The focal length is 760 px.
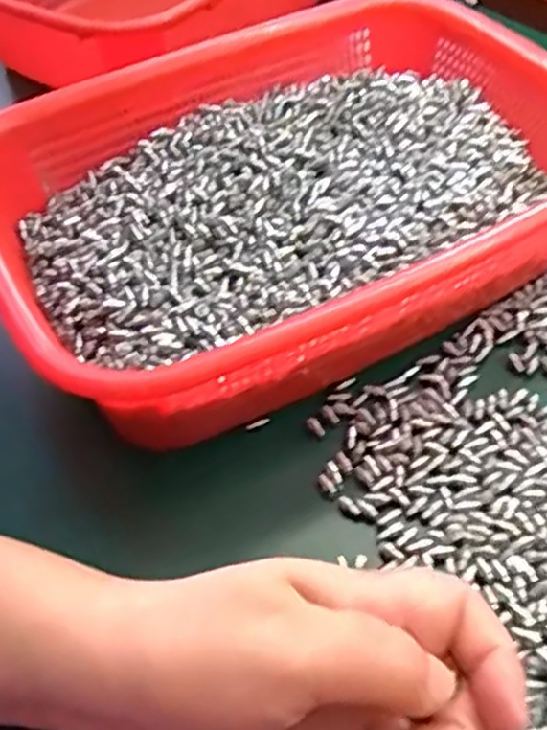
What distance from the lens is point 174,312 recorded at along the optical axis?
1.061 ft

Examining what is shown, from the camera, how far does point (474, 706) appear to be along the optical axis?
219mm

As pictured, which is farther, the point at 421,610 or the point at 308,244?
the point at 308,244

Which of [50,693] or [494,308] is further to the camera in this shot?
[494,308]

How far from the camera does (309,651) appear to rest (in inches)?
7.81

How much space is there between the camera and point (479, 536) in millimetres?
289

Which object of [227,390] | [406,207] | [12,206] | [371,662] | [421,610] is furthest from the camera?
[12,206]

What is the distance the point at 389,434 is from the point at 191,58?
23.2 centimetres

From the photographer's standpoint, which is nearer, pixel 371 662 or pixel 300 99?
pixel 371 662

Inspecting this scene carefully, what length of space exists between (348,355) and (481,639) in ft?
0.44

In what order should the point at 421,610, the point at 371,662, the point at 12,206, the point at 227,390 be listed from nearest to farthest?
the point at 371,662
the point at 421,610
the point at 227,390
the point at 12,206

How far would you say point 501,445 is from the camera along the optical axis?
0.32 m

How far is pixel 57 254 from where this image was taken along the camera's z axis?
35.4 centimetres

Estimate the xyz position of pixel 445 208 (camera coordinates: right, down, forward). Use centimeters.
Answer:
(8.1, -7.3, 34.9)

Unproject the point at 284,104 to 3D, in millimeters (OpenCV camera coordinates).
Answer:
(6, -144, 413)

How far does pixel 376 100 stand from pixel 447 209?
4.06 inches

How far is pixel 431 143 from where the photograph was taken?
0.38 meters

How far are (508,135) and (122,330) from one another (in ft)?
0.75

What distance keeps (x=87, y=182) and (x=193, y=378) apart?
0.564 feet

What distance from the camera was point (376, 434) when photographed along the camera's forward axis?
0.32m

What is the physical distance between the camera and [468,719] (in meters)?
0.22

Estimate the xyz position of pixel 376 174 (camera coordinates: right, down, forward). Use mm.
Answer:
(51, -95, 374)

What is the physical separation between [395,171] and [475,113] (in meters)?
0.07
